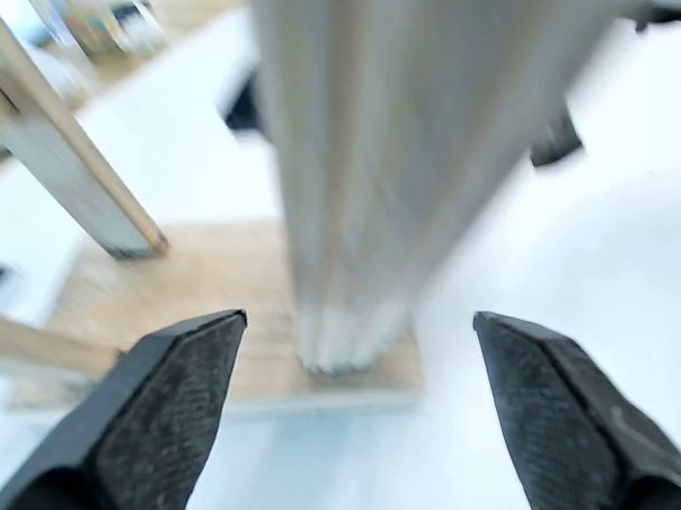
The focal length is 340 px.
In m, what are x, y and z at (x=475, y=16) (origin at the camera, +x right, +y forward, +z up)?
(0.016, 0.042, 0.028)

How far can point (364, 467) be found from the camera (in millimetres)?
164

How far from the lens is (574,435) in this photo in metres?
0.055

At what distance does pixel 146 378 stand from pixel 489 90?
0.231 feet

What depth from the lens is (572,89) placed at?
0.052 metres

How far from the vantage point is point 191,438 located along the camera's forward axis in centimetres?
6.8

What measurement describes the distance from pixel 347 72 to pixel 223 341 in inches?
2.61

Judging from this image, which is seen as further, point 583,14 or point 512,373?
point 512,373

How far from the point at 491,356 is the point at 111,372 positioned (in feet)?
0.279

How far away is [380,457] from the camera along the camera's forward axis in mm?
166

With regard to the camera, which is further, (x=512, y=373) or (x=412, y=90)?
(x=512, y=373)

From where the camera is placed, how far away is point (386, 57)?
4.7 centimetres

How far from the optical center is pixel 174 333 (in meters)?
0.071

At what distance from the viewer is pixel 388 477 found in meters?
0.161

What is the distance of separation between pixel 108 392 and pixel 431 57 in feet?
0.232

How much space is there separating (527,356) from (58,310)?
26.4 cm

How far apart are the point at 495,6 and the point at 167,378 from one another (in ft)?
0.243

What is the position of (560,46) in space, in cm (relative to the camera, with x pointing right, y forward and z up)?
(2.7, 4.3, 2.5)

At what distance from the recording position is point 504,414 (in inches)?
3.09

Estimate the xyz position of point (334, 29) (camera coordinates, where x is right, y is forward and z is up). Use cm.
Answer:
(-0.1, 4.7, 2.9)
